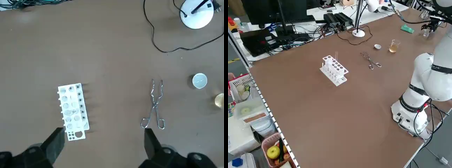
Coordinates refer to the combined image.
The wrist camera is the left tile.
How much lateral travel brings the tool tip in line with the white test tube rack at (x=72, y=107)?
Left 6.2 inches
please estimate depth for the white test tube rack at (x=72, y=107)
21.2 inches
